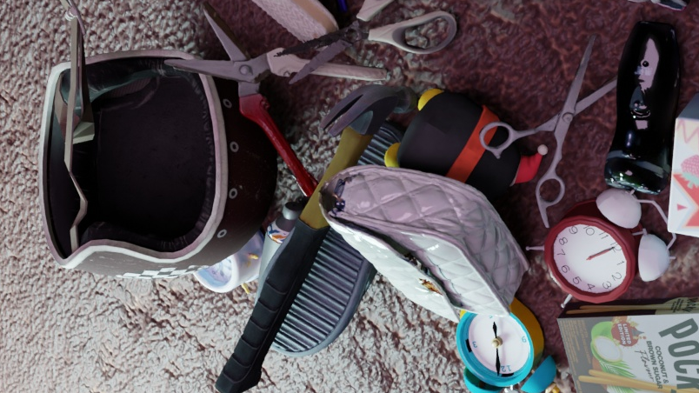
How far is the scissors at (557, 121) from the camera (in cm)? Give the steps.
Edges: (479, 136), (595, 36)
True span parallel to the image plane ≈ 12.8 cm
Apparent span = √((595 - 479)² + (136 - 36)²) = 153 px
Focal length ≈ 800 px
Distance = focal length · true span / apparent span = 800 · 12.8 / 153 = 66.9 cm
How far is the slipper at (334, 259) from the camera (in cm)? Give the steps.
Edges: (399, 127), (289, 357)
True span parallel to the image plane ≈ 25.9 cm
Apparent span = √((399 - 289)² + (357 - 127)²) = 255 px
Distance = focal length · true span / apparent span = 800 · 25.9 / 255 = 81.3 cm
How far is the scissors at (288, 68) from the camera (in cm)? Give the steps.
Edges: (166, 61), (385, 78)
True span parallel to the image plane ≈ 20.2 cm
Apparent span = √((385 - 166)² + (78 - 61)²) = 220 px
Distance = focal length · true span / apparent span = 800 · 20.2 / 220 = 73.5 cm
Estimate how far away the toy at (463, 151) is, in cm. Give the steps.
Edges: (408, 124), (539, 167)
True span parallel to the image plane ≈ 12.1 cm
Apparent span = √((539 - 408)² + (167 - 124)²) = 138 px
Distance = focal length · true span / apparent span = 800 · 12.1 / 138 = 70.1 cm
